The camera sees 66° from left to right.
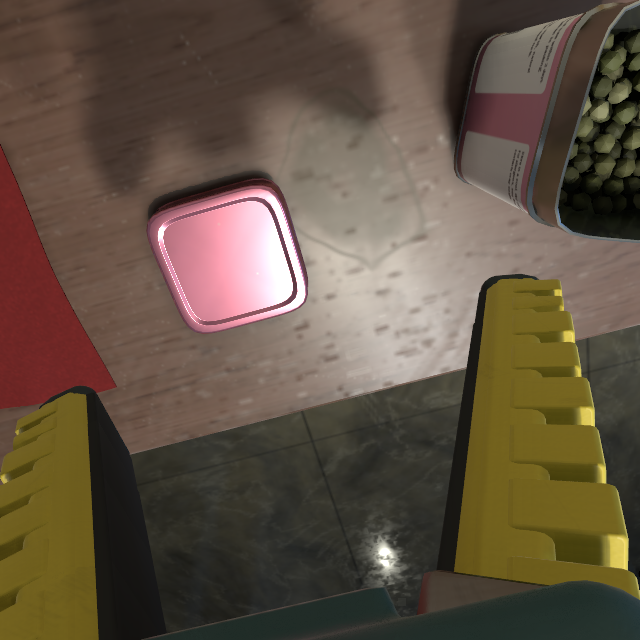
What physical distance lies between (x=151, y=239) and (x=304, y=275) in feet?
0.278

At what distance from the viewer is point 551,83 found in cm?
17.4

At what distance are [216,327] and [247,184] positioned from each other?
0.276 feet

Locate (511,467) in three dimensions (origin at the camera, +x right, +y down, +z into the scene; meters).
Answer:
(0.028, 0.021, 0.071)

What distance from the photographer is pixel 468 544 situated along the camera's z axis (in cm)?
6.3

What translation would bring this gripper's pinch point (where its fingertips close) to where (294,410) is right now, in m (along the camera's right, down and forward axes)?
(-0.010, 0.047, 0.197)

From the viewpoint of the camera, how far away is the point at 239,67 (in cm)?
24.6

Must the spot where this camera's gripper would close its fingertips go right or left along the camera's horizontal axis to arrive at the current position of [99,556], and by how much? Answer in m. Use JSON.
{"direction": "left", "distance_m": 0.029}

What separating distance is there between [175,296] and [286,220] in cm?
7.7

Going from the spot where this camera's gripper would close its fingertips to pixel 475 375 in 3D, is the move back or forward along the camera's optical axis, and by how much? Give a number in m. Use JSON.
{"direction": "back", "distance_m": 0.043}

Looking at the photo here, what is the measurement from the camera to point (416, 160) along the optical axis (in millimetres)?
270

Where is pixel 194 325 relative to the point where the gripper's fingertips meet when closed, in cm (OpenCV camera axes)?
(-6.6, -1.2, 14.6)

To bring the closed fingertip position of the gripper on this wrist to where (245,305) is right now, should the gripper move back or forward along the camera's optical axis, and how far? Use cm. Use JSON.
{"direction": "forward", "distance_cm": 14.3}

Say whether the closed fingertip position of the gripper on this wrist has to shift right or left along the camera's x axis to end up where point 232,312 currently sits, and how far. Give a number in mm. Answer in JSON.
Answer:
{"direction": "left", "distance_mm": 44}

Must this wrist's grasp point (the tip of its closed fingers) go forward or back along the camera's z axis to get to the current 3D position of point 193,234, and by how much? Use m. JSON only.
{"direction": "forward", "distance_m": 0.124}

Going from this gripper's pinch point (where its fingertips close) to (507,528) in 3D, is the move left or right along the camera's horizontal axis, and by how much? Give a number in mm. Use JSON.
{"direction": "right", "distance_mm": 31}

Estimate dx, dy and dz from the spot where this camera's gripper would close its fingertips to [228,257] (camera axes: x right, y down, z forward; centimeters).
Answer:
(-4.3, -5.0, 13.0)

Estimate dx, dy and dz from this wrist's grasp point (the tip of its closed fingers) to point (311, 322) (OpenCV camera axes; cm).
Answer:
(0.2, -1.4, 16.9)

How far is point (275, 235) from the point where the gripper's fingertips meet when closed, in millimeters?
142

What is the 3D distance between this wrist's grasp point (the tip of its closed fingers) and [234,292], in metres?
0.149
